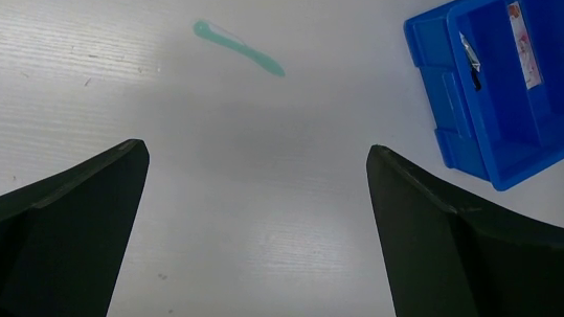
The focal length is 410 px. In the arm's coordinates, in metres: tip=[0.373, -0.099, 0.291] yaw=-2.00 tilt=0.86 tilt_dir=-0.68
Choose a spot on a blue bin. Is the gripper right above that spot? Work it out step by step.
Blue bin: pixel (506, 57)
Where the gripper would land: (189, 106)
Offset right in the image: about 0.347 m
Offset up in the image: about 0.057 m
Image right, in the arm's axes = (cos(yaw), sin(yaw)) = (cos(-2.00), sin(-2.00)) = (-0.416, -0.909)
Image up, in the arm's axes = (-sin(yaw), cos(yaw)) = (0.909, -0.416)
Move = offset right * image right + offset up * image up = 0.347 * (-0.416, -0.909) + 0.057 * (0.909, -0.416) = (-0.093, -0.339) m
New position = tip + move = (0.373, -0.099) + (-0.093, -0.339) = (0.280, -0.438) m
Length of the move = sqrt((-0.093)^2 + (-0.339)^2) = 0.352 m
Lined up (within 0.02 m)? 0.352 >= 0.02, so no
